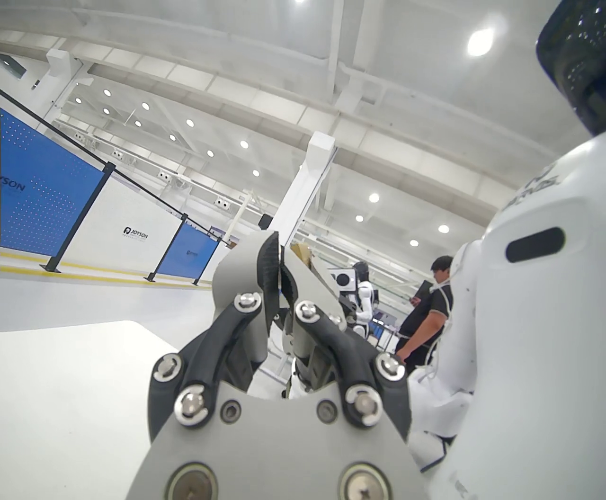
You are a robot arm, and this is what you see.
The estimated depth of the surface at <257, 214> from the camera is 8.05 m.
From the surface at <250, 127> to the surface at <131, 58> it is 4.23 m.
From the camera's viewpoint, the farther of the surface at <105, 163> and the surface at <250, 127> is the surface at <250, 127>.
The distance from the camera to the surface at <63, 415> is 0.31 m.
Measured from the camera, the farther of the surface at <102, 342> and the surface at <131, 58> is the surface at <131, 58>.
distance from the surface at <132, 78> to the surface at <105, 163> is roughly 7.68 m
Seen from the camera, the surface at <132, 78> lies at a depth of 7.00 m.
